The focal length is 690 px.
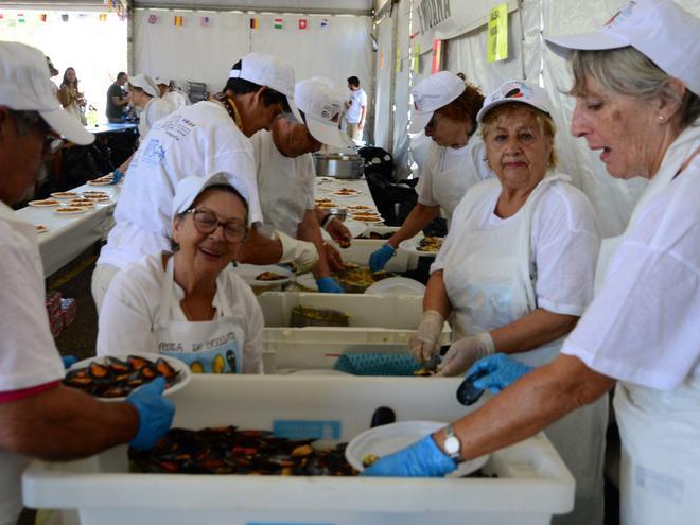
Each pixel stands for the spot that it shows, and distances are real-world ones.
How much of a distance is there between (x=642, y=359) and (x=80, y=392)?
1030 millimetres

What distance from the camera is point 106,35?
14.8 m

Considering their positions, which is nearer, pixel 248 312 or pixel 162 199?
pixel 248 312

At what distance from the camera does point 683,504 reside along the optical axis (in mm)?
1389

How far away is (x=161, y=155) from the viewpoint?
2589mm

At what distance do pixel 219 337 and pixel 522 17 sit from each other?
2.69 meters

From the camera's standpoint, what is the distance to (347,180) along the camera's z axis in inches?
296

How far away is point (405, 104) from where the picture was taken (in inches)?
350

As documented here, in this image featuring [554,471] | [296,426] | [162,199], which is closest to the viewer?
[554,471]

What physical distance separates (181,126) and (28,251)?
58.9 inches

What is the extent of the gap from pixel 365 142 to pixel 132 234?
11.4 meters

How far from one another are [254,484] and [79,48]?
1561cm

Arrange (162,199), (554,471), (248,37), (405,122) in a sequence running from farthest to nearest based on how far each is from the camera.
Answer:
(248,37)
(405,122)
(162,199)
(554,471)

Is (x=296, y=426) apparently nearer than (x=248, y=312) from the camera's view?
Yes

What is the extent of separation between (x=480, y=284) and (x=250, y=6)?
12658 mm

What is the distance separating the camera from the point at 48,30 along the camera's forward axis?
14619 millimetres

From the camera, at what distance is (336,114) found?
10.6 feet

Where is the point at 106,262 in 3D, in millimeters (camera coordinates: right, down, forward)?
(-955, 0, 2699)

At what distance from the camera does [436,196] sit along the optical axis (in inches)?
157

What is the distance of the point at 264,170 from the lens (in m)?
3.41

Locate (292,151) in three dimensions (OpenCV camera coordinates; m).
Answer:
(-0.28, -0.54, 3.37)

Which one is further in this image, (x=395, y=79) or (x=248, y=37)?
(x=248, y=37)

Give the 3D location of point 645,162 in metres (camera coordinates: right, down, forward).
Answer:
(0.60, -0.20, 1.41)
